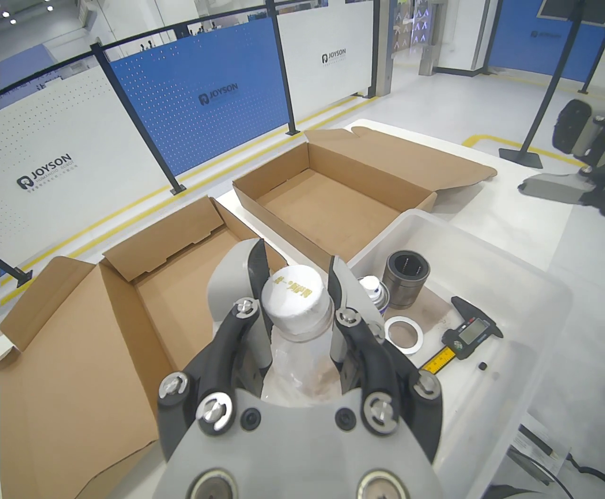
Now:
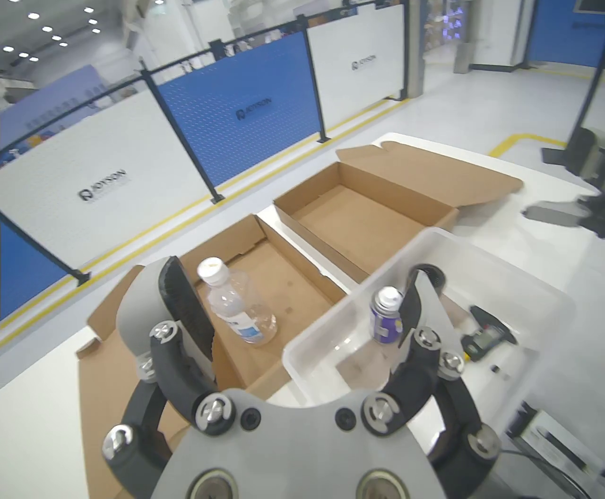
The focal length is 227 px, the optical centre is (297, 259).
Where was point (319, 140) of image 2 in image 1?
[288, 132]
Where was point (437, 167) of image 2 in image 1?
[410, 154]
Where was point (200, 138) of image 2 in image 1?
[158, 122]
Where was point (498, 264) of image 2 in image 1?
[486, 249]
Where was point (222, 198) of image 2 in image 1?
[183, 189]
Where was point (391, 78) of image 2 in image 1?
[359, 75]
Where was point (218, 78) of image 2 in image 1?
[179, 58]
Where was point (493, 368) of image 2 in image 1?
[481, 366]
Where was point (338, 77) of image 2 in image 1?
[308, 68]
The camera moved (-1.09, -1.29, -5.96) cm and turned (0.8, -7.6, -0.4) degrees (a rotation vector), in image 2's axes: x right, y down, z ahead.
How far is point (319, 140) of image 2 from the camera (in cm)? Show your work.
Same point in image 1: (288, 132)
Lens distortion: small
With the camera's turn undone = (288, 132) rotated by (-0.8, 7.6, 0.4) degrees = (319, 136)
Shift in y = 136 - 140 = -4 px, too small to triangulate
Depth by eye ≈ 268.9 cm
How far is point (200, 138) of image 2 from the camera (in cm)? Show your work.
Same point in image 1: (158, 122)
Lens distortion: too large to triangulate
Depth by eye ≈ 203.4 cm
